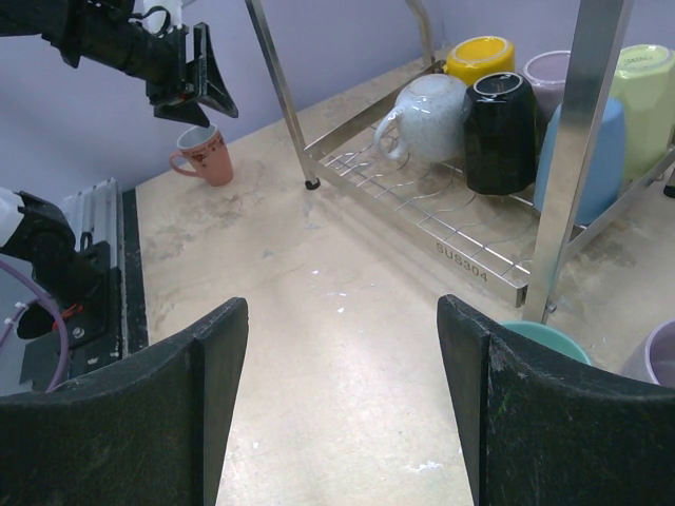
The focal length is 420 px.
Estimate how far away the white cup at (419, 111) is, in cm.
49.6
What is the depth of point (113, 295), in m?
0.574
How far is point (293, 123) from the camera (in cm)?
55.9
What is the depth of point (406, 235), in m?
0.526
